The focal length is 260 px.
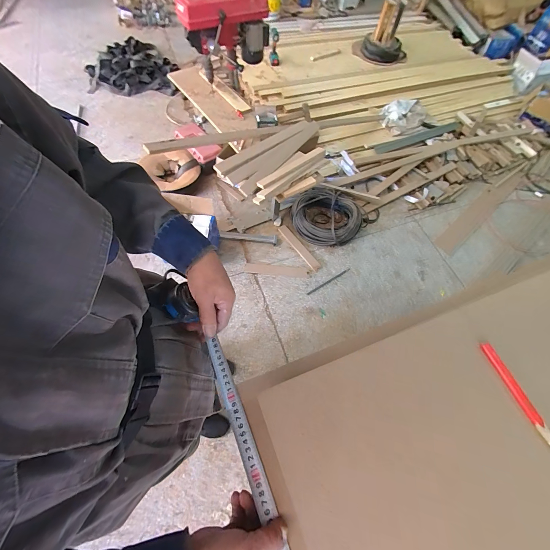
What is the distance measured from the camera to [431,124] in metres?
2.163

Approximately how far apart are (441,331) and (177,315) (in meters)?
0.392

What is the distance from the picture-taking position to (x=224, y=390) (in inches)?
15.15

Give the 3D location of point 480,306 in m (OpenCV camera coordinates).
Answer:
(0.314, 0.049, 0.398)

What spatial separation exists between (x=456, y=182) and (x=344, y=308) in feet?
4.511

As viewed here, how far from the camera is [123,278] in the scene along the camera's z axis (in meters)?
0.258

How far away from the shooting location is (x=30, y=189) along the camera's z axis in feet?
0.554

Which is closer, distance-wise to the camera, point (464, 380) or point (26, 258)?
point (26, 258)

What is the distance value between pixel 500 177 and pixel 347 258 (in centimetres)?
146.8

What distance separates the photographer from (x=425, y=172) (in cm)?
196.5

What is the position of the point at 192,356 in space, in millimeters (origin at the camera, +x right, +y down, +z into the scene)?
(-143, 143, 453)

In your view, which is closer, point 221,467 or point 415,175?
point 221,467

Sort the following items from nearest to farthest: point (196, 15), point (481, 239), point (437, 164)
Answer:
point (196, 15), point (481, 239), point (437, 164)

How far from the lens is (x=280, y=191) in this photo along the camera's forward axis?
1.239 metres

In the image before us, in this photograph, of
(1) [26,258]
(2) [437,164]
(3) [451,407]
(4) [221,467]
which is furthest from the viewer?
(2) [437,164]

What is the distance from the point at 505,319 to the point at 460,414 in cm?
18.2

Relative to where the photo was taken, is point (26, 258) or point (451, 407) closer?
point (26, 258)

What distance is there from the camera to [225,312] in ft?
1.362

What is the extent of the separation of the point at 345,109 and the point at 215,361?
8.220ft

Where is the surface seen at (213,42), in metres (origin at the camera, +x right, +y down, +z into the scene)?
(-0.351, -1.335, 1.495)

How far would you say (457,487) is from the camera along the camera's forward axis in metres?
0.312

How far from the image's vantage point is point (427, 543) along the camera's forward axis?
0.928 feet

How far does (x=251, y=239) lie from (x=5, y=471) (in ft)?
5.131
